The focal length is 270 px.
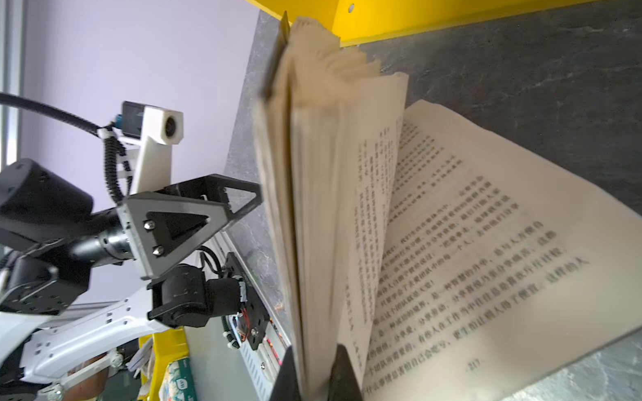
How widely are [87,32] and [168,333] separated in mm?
690

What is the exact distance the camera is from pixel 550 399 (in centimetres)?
17.3

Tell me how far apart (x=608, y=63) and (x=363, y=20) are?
0.750 feet

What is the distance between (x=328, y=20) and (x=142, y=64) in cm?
42.2

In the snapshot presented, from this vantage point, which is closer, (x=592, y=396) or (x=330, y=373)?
(x=330, y=373)

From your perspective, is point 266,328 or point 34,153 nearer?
point 266,328

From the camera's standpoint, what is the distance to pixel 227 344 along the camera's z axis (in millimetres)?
554

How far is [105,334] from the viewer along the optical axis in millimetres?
388

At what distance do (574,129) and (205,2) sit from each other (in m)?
0.65

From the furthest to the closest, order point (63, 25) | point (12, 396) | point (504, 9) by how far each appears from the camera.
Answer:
point (63, 25), point (12, 396), point (504, 9)

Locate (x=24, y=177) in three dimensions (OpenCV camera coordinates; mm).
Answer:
(-254, -18, 227)

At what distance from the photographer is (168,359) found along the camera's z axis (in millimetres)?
705

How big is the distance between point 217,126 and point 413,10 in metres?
0.52

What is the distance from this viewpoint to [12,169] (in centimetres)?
24.0

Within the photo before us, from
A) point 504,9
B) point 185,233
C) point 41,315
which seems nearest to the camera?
point 504,9

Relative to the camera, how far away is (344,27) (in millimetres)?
350

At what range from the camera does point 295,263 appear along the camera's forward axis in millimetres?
67

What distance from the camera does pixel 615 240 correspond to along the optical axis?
16.0 centimetres

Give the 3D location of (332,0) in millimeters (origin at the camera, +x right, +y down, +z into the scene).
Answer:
(13, -239, 357)

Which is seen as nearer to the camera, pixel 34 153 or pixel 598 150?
pixel 598 150

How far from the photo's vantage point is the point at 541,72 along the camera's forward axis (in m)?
0.20

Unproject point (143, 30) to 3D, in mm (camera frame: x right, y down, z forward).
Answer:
(-350, -312, 533)

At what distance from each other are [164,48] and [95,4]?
11.9cm
